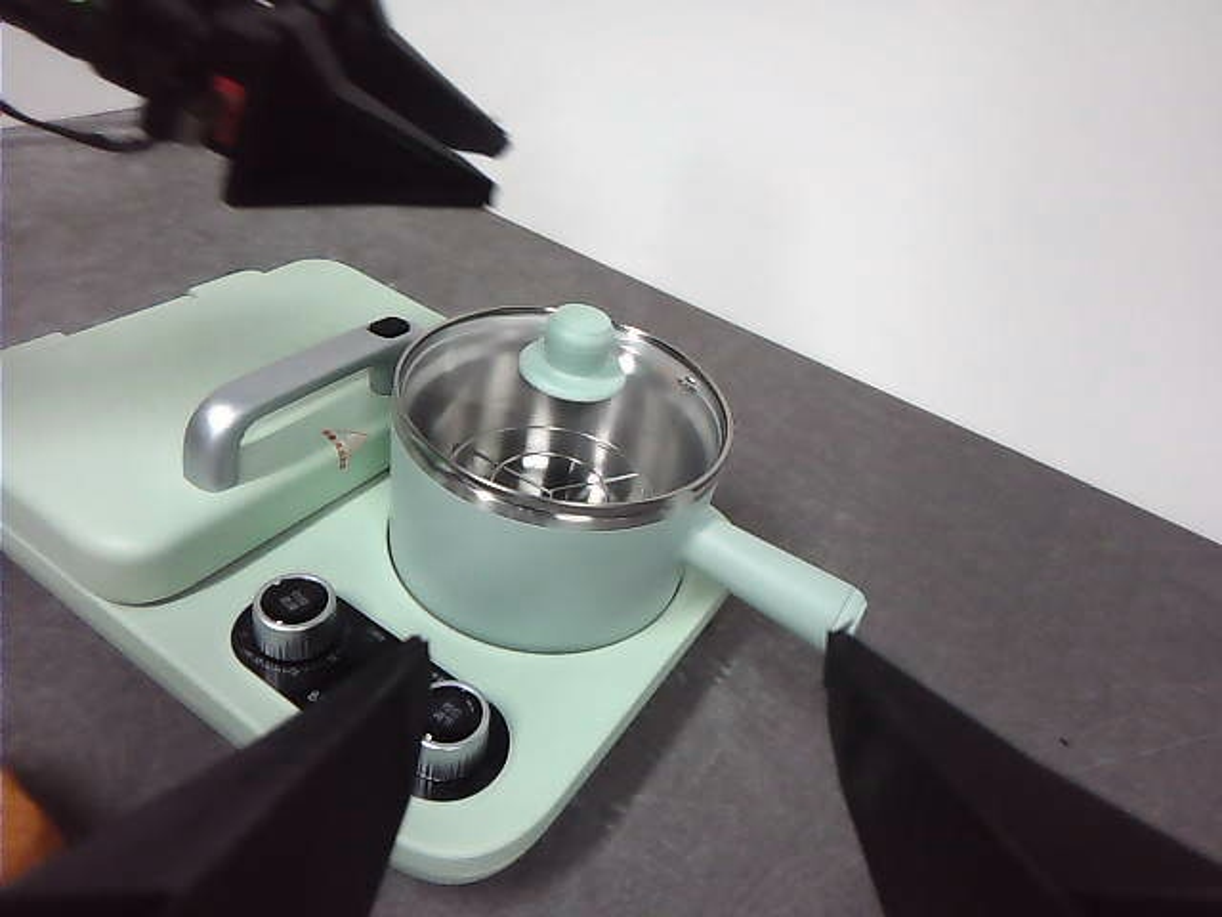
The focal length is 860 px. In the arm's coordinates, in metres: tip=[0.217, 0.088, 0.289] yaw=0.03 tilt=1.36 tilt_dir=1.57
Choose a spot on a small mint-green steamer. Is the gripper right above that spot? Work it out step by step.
Small mint-green steamer: pixel (527, 554)
Spot straight below the gripper: below the picture
Gap right in the picture ≈ -0.018 m
Gap up in the picture ≈ 0.188 m
Picture right, in the arm's axes = (cos(yaw), sin(yaw)) = (cos(0.03), sin(0.03)) = (1.000, 0.030)
Picture up, in the arm's axes = (-sin(yaw), cos(yaw)) = (-0.030, 1.000)
Move = gap right × picture right + gap up × picture up = -0.018 × (1.000, 0.030) + 0.188 × (-0.030, 1.000) = (-0.024, 0.187) m
Target = tip + move = (0.217, 0.088) + (-0.024, 0.187) = (0.193, 0.275) m
Distance to move = √((-0.024)² + 0.187²) = 0.189 m
Lined up (within 0.02 m)? 0.189 ≥ 0.02, so no
